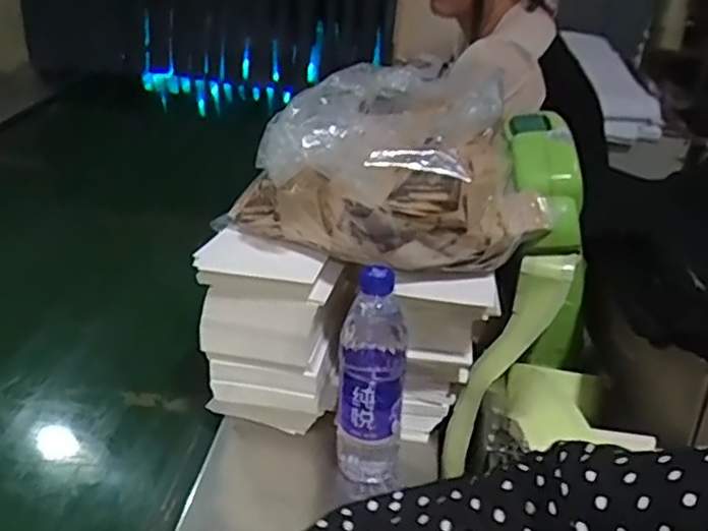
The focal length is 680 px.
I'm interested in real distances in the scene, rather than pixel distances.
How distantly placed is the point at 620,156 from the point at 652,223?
109.3 cm

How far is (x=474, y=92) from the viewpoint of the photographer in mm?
685

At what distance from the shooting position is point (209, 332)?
0.680m

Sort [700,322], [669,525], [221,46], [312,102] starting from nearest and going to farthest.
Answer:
[669,525] → [700,322] → [312,102] → [221,46]

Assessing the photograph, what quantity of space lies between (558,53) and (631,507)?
1.024 m

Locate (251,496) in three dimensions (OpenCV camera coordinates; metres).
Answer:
(-0.113, 0.256, 0.750)

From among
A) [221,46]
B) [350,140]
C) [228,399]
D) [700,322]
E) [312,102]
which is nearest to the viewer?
[700,322]

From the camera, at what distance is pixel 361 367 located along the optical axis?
641mm

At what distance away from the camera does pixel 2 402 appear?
822 mm

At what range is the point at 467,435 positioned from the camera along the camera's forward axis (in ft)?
2.174

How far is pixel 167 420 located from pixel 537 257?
1.491 ft

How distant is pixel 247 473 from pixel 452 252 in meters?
0.345

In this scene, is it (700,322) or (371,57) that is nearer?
(700,322)

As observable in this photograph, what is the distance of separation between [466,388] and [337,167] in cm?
29.2

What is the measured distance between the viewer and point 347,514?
0.387m

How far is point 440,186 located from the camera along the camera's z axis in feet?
2.035

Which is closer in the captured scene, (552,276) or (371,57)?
(552,276)

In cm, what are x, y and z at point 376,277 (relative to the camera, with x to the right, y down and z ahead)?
(2.0, 1.0, 59.3)

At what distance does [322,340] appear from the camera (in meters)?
0.729

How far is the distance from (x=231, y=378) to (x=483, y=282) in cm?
27.6

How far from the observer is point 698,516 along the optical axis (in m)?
0.263

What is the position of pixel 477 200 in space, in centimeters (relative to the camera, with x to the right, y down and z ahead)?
(11.5, -6.0, 62.9)

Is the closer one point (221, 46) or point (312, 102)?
point (312, 102)
